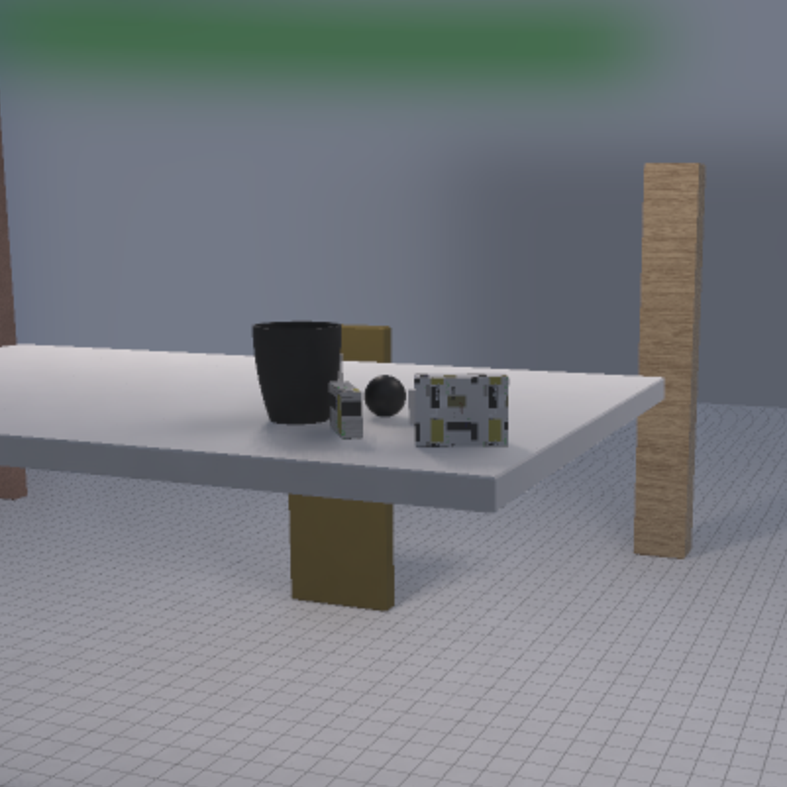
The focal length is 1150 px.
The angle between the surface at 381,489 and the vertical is 1°.
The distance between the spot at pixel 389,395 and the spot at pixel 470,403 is 160 millimetres.
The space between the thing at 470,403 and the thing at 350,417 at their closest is 52 millimetres.
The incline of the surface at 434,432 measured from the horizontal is 90°.
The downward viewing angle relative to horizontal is 8°.
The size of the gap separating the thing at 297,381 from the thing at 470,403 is 129 millimetres.
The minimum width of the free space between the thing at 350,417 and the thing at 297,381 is 13 millimetres.
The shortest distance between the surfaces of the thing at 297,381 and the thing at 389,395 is 29 millimetres.
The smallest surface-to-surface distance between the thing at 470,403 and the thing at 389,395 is 120 millimetres.
